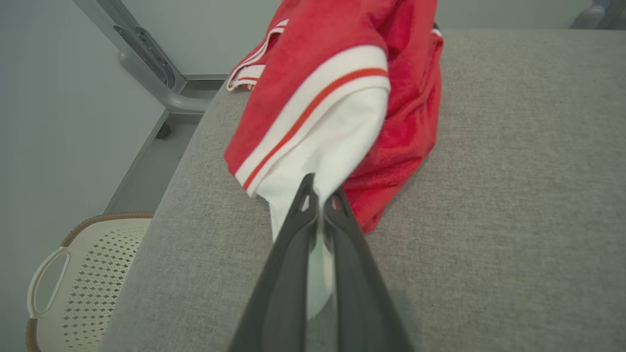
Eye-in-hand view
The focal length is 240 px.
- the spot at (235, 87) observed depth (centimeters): 23.7
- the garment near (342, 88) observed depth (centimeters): 10.1
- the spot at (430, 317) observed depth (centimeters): 10.5
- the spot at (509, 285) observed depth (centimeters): 10.4
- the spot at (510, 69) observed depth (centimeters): 16.8
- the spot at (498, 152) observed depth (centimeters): 13.6
